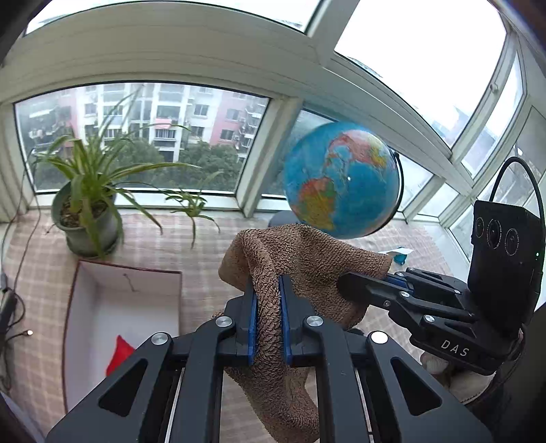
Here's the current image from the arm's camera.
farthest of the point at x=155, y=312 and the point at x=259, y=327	point at x=155, y=312
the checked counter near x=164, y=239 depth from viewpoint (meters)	0.43
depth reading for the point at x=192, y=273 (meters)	0.41
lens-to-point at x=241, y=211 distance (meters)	0.57
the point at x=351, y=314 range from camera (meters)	0.14
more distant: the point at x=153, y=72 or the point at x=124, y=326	point at x=124, y=326
